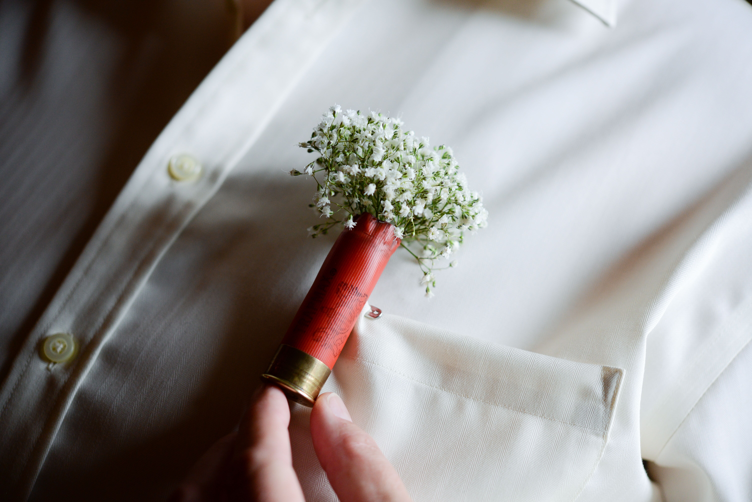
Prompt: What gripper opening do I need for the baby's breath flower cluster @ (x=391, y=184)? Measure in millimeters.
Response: 70 mm

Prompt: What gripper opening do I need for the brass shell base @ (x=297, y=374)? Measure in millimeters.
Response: 20 mm

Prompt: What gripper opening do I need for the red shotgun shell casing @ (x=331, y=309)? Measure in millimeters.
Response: 20 mm

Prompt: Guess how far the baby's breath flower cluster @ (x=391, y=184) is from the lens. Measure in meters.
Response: 0.186 m

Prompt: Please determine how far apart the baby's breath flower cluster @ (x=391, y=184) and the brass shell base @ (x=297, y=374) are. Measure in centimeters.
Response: 7.3 cm

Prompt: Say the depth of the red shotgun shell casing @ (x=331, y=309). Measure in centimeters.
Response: 18.7 cm

